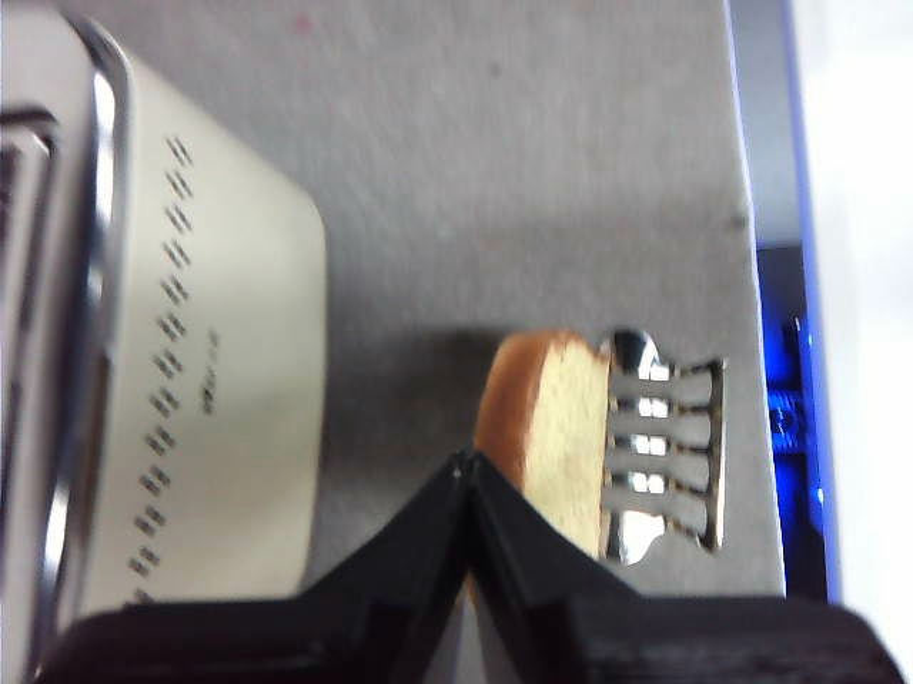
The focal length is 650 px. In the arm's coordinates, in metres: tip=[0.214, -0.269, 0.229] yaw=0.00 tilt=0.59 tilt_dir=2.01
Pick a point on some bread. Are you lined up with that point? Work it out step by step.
Bread: at (539, 426)
Spot straight below the gripper: (556, 478)
Gap right in the picture ≈ -0.002 m
Gap up in the picture ≈ 0.017 m
Picture right, in the arm's axes = (cos(yaw), sin(yaw)) = (cos(0.00), sin(0.00)) = (1.000, 0.000)
Picture up, in the arm's axes = (-sin(yaw), cos(yaw)) = (0.000, 1.000)
Move = gap right × picture right + gap up × picture up = -0.002 × (1.000, 0.000) + 0.017 × (0.000, 1.000) = (-0.002, 0.017) m
Goal = tip + move = (0.214, -0.269) + (-0.002, 0.017) = (0.212, -0.252) m
Length of the move = √((-0.002)² + 0.017²) = 0.017 m
Lined up (within 0.02 m)? 0.017 < 0.02, so yes
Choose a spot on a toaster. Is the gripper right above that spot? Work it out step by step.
Toaster: at (163, 274)
Spot straight below the gripper: (556, 478)
Gap right in the picture ≈ -0.128 m
Gap up in the picture ≈ 0.070 m
Picture right, in the arm's axes = (cos(yaw), sin(yaw)) = (cos(0.00), sin(0.00)) = (1.000, 0.000)
Picture up, in the arm's axes = (-sin(yaw), cos(yaw)) = (0.000, 1.000)
Move = gap right × picture right + gap up × picture up = -0.128 × (1.000, 0.000) + 0.070 × (0.000, 1.000) = (-0.128, 0.070) m
Goal = tip + move = (0.214, -0.269) + (-0.128, 0.070) = (0.086, -0.199) m
Length of the move = √((-0.128)² + 0.070²) = 0.146 m
Lined up (within 0.02 m)? 0.146 ≥ 0.02, so no
